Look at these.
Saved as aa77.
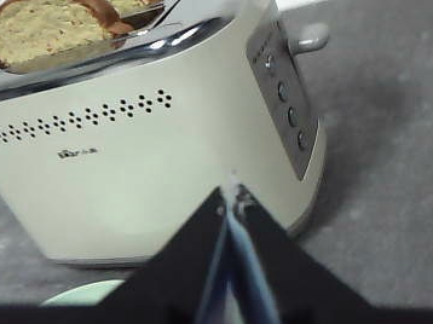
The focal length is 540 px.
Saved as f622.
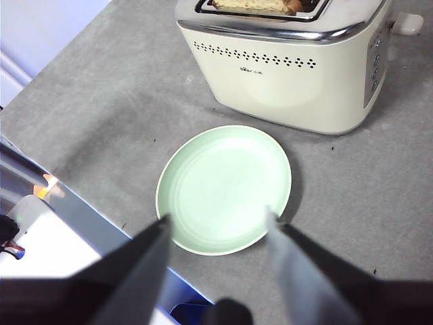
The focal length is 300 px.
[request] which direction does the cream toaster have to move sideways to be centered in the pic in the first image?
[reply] right
